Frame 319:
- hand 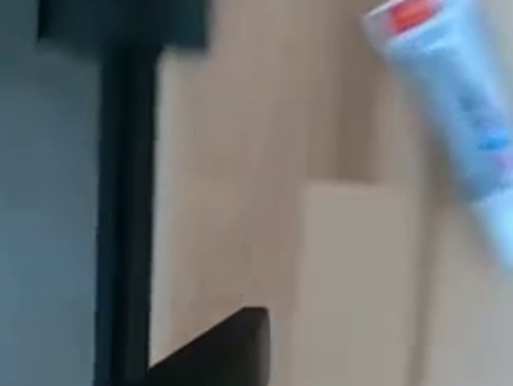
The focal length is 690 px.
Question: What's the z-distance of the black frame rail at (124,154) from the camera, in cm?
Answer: 26.2 centimetres

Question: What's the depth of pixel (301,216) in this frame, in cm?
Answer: 25.0 centimetres

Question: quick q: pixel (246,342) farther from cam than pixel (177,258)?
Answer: nope

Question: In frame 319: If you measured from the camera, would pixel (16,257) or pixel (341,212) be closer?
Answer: pixel (341,212)

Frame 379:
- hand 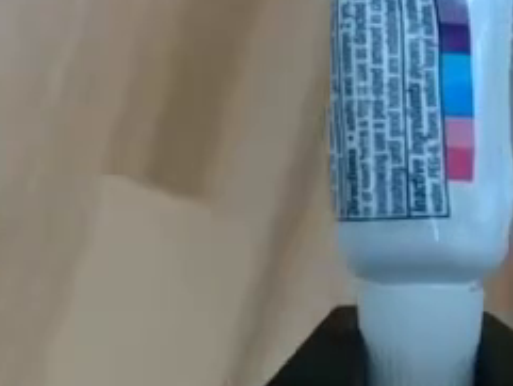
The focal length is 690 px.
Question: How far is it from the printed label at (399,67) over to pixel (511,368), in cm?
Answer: 3.9 centimetres

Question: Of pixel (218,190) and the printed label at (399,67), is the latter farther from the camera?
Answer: nope

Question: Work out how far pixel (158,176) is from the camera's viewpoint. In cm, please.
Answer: 17.5 centimetres

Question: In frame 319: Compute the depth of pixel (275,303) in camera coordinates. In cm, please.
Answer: 25.5 centimetres

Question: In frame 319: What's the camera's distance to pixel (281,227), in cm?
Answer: 25.2 centimetres

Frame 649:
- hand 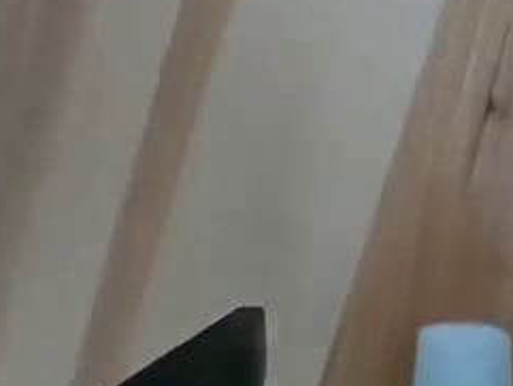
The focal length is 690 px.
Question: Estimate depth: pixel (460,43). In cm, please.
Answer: 11.5 centimetres

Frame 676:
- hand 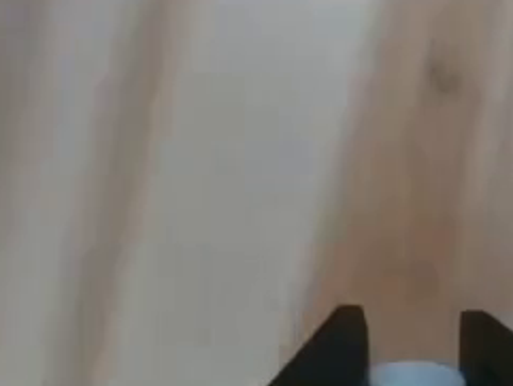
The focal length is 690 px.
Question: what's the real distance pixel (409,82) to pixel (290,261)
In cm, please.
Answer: 4.1 centimetres

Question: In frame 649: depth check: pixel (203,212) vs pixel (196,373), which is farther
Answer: pixel (203,212)

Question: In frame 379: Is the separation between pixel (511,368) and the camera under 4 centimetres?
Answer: nope

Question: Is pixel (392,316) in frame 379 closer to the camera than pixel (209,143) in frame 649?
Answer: yep

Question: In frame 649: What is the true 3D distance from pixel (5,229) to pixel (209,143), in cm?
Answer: 4.1 centimetres

